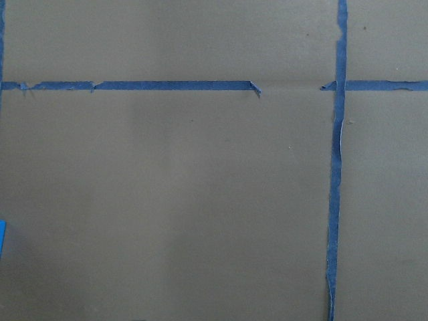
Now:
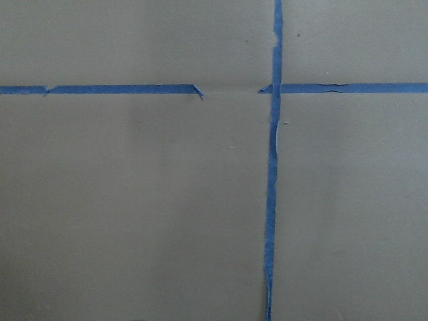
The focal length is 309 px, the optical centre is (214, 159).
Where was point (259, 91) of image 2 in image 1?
[321, 88]
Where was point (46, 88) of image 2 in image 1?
[93, 84]
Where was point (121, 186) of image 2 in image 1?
[171, 187]
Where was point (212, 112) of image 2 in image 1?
[270, 110]
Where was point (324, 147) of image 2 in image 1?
[392, 148]
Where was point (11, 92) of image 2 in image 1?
[55, 88]
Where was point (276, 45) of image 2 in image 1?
[340, 39]
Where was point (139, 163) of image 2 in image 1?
[191, 163]
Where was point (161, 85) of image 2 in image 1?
[215, 81]
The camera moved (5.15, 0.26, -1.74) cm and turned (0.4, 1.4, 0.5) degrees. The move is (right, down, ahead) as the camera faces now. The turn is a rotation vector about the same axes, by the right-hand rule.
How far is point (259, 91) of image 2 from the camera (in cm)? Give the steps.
In image 1: (321, 88)
Lens distortion: small
Corrected for the turn = (321, 88) rotated by (-0.4, -1.4, -0.5) degrees = (312, 90)
Shift in x = 312 − 259 = 53 px
Pixels from centre = 312 − 214 = 98 px
Depth = (focal length × move right − pixels from centre × move ahead) / shift = (309 × 5.15 − 98 × (-1.74)) / 53 = (1591.35 − (-170.52)) / 53 = 1761.87 / 53 = 33.2 cm
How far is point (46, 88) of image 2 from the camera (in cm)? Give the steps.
In image 1: (93, 84)
Lens distortion: small
Corrected for the turn = (93, 84) rotated by (-0.4, -1.4, -0.5) degrees = (84, 87)
Shift in x = 84 − 46 = 38 px
Pixels from centre = 84 − 214 = -130 px
Depth = (focal length × move right − pixels from centre × move ahead) / shift = (309 × 5.15 − (-130) × (-1.74)) / 38 = (1591.35 − 226.2) / 38 = 1365.15 / 38 = 35.9 cm
